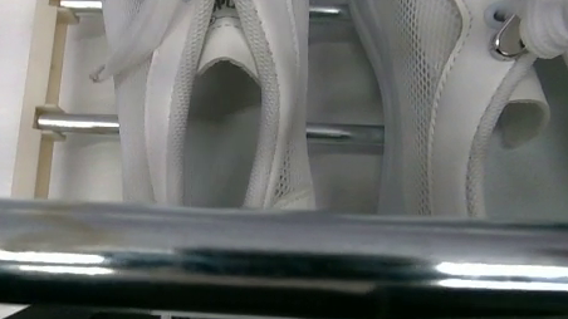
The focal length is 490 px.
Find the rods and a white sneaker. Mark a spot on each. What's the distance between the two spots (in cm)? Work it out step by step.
Rods: at (356, 263), depth ≈ 5.4 cm
White sneaker: at (205, 62), depth ≈ 13.3 cm
Offset in the image plane ≈ 4.6 cm
Depth offset = 13.3 - 5.4 = 7.9 cm
Total distance = √(offset in the image plane² + depth offset²) = √(4.6² + 7.9²) = 9.1 cm
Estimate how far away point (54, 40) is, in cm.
21.9
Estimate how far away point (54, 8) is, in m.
0.219
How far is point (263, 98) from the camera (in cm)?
13.2
